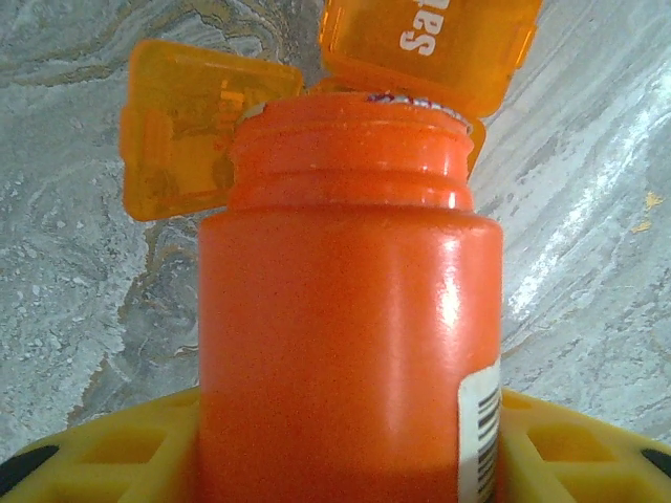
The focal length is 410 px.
What's the depth of the point at (250, 367) in this frame? Answer: 54 millimeters.
Quick one: depth of the point at (163, 289)? Answer: 141 millimeters.
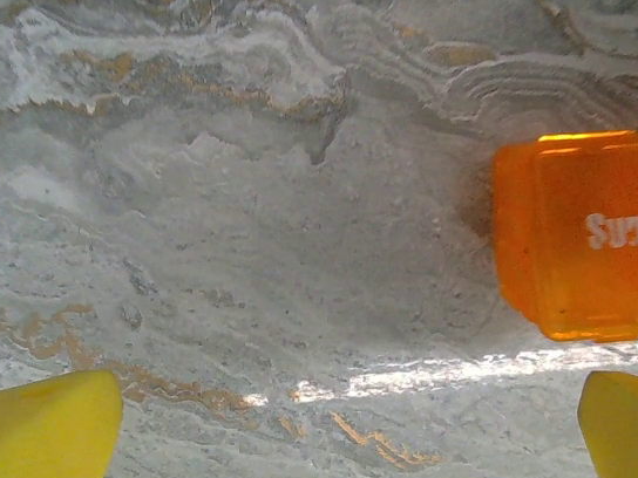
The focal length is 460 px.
What's the depth of the point at (303, 69) in this frame? Answer: 109 millimeters.
Quick one: depth of the point at (558, 313)? Answer: 87 millimeters.
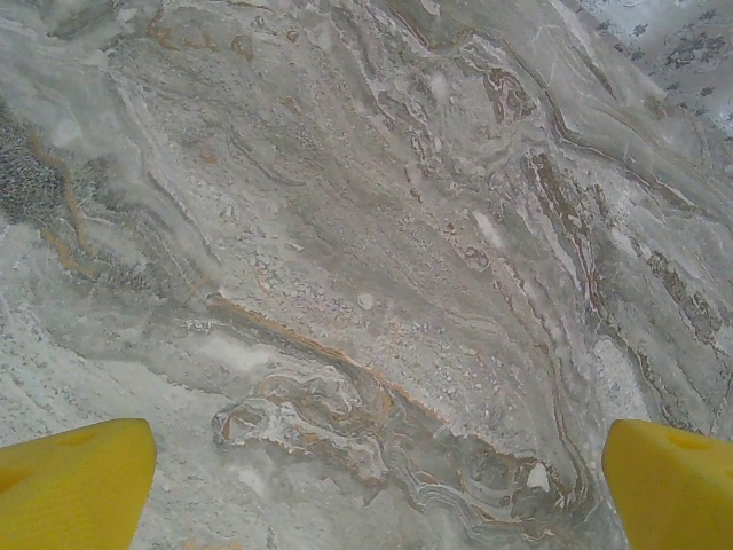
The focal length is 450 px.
What's the depth of the point at (331, 350) in this frame? Answer: 261 millimeters.
Quick one: depth of the point at (431, 124)? Answer: 321 millimeters.
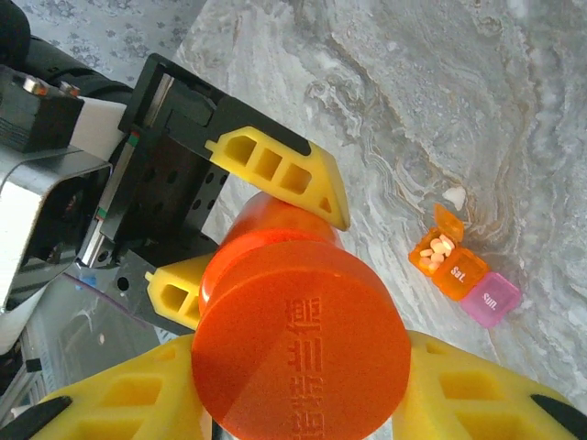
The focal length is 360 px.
What's the depth of the point at (428, 160) in this frame? Answer: 343 millimeters.
Quick one: depth of the point at (289, 34)? Answer: 472 millimeters.
